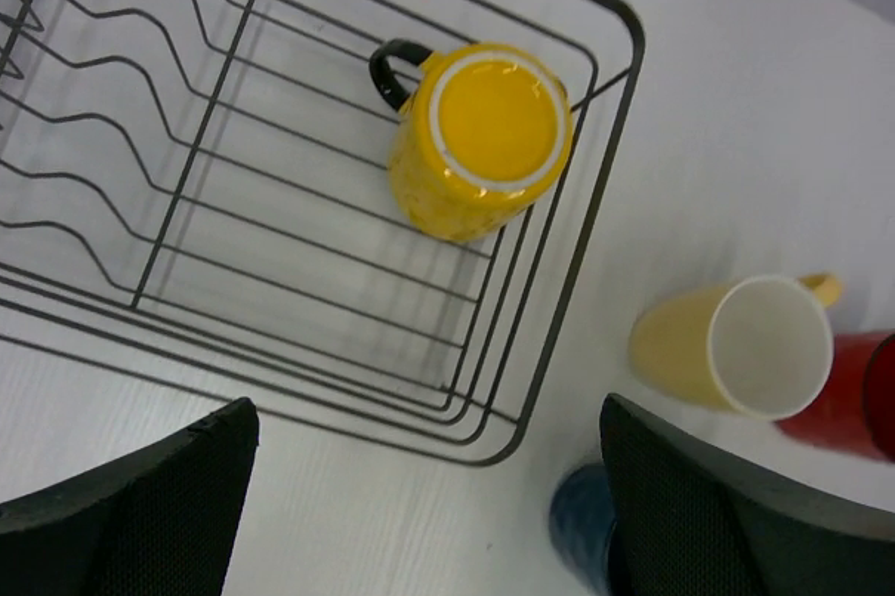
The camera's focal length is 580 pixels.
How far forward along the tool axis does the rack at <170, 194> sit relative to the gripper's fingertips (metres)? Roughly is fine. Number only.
0.21
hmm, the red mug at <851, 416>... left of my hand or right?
right
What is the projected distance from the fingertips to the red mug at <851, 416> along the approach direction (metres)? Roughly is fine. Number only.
0.11
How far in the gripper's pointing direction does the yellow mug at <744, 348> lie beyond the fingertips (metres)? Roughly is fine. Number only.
0.14
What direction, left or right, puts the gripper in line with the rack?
left
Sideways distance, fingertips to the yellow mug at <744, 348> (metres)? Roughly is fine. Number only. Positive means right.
+0.20
